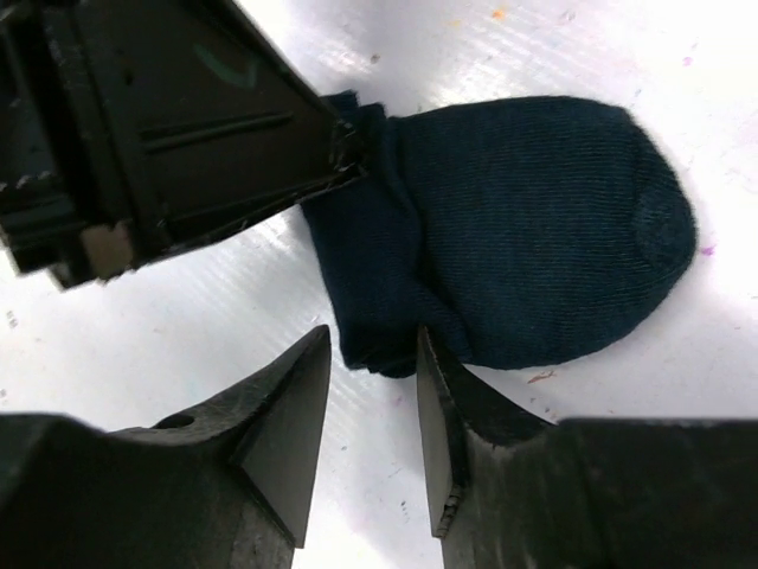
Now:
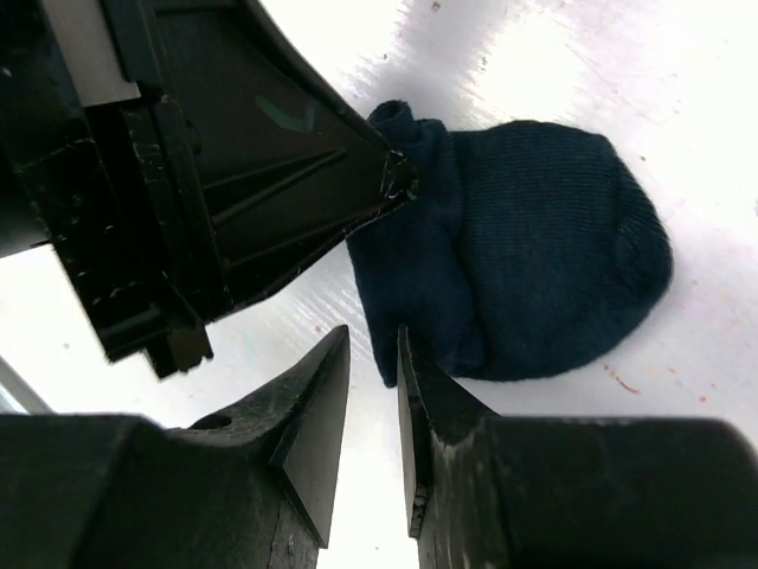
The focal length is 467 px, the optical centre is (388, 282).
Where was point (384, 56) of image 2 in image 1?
hidden
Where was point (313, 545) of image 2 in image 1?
on the gripper
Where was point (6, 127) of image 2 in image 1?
out of view
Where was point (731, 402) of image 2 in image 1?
hidden
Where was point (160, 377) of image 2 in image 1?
moved
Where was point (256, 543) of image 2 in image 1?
on the gripper
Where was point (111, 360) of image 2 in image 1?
moved
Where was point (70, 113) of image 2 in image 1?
moved
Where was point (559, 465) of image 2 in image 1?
on the gripper
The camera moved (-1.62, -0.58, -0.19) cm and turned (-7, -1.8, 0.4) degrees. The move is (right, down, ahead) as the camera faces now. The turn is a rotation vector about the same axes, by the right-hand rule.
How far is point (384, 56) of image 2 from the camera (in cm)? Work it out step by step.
In image 1: hidden, so can't triangulate
Depth by eye ~ 16.4 cm
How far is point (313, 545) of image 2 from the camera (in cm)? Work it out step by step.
In image 1: it moves with the camera, so can't triangulate
Depth by eye ~ 10.1 cm
